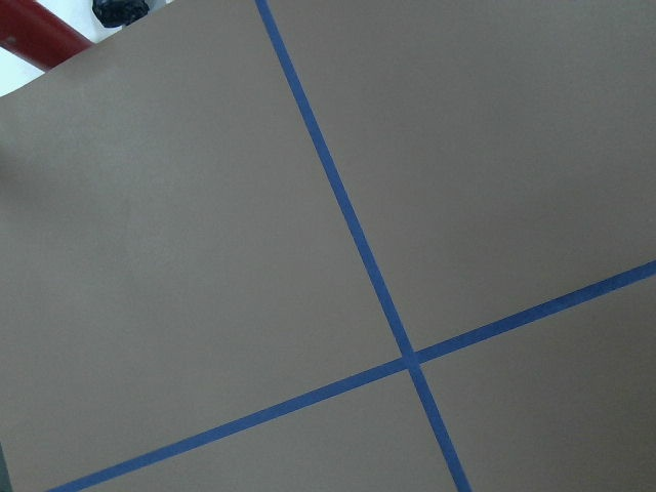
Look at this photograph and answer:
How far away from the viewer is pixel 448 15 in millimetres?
407

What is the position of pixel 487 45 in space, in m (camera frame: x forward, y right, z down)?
(0.397, 0.132, -0.170)

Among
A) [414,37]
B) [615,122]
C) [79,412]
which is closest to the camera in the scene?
[615,122]

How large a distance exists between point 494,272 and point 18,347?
0.45 metres

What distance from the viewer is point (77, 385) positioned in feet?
1.47

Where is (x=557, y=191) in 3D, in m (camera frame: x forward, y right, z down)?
(0.374, 0.179, -0.045)

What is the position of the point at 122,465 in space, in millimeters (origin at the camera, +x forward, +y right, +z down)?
(430, -186, 196)

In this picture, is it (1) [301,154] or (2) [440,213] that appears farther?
(1) [301,154]

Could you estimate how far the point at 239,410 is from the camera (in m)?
0.41

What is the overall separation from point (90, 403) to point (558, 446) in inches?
15.85

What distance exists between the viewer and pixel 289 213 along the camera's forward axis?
0.42 metres

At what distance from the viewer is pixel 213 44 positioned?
454 mm

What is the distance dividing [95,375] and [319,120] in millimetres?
313

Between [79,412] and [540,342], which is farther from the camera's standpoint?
[79,412]

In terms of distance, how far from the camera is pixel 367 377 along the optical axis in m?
0.39

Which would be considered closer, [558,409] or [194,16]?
[558,409]

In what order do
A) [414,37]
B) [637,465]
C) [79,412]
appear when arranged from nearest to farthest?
[637,465]
[414,37]
[79,412]

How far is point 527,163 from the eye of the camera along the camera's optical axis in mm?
380

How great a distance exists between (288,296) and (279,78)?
7.82 inches

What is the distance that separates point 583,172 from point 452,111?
0.373ft

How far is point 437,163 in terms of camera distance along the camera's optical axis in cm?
39.6

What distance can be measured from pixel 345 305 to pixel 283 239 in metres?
0.08

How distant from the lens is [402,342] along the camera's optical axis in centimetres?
38.7
